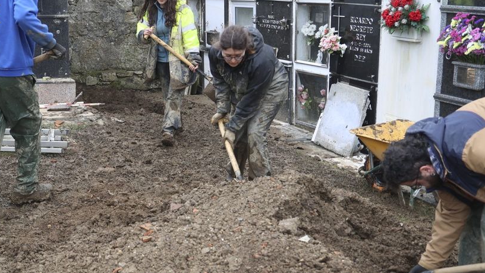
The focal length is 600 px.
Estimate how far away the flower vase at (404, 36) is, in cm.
589.1
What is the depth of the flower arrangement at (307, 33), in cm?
743.8
